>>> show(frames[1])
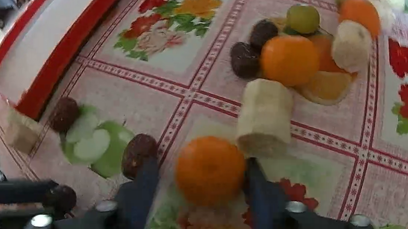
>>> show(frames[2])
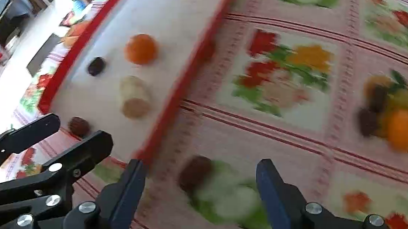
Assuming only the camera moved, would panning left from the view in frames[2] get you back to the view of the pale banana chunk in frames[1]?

yes

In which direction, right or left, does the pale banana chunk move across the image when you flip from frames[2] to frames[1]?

right

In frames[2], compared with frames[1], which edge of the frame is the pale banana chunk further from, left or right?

right

